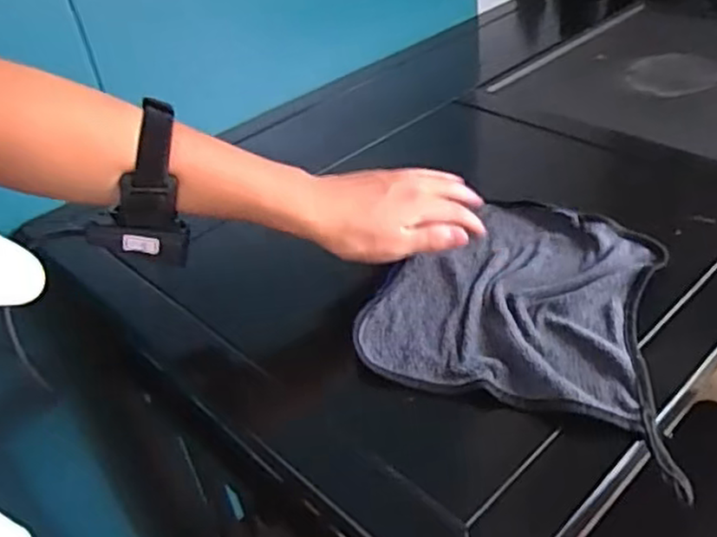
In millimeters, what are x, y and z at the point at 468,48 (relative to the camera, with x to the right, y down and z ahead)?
(148, -297, 924)

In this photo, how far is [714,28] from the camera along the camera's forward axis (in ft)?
3.094

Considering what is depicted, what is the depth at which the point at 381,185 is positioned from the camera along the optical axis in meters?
0.518

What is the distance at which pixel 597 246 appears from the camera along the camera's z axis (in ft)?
1.794

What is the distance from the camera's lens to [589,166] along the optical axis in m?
0.713

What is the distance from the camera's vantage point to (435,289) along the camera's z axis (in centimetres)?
53.0

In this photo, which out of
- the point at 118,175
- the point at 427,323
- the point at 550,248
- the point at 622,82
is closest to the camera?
the point at 118,175

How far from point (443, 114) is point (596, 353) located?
416 millimetres

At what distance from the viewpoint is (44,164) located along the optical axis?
41.8 cm

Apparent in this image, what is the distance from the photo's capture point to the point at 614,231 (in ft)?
1.829

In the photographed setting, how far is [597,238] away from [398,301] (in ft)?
0.564

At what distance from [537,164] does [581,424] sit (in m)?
0.378

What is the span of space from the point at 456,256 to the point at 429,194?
5.8 cm

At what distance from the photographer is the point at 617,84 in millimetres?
825

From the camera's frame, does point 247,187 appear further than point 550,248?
No

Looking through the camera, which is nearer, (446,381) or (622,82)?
(446,381)

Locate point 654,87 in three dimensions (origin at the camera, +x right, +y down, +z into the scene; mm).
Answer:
(354, -217, 817)

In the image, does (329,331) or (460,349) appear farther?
(329,331)

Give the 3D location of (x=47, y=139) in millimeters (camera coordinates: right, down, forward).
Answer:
(-186, -77, 415)

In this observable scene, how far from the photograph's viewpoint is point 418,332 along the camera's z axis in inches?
19.54

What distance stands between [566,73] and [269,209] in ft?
1.771

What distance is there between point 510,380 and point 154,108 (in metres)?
0.298

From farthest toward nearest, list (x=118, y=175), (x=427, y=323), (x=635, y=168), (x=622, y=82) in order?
1. (x=622, y=82)
2. (x=635, y=168)
3. (x=427, y=323)
4. (x=118, y=175)
